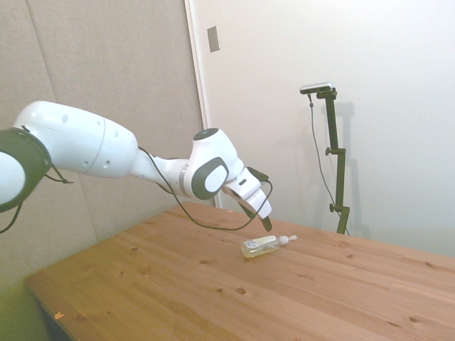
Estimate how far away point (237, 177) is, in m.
0.71
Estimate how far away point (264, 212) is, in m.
0.71
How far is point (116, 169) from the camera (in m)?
0.50
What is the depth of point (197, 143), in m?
0.66
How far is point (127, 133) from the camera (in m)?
0.51
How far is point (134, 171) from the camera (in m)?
0.63
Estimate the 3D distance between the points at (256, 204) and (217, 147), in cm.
17.3
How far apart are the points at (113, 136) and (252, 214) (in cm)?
52.1
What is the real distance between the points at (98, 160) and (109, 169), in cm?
2.8
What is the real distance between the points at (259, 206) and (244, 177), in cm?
8.3
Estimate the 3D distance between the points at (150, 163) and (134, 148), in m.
0.14
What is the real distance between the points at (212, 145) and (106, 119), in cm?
24.4
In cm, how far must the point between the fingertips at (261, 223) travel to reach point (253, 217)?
4.1
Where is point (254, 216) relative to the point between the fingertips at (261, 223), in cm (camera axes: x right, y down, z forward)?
-2.1, -1.6, 3.1
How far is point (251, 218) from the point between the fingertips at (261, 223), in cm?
4.2
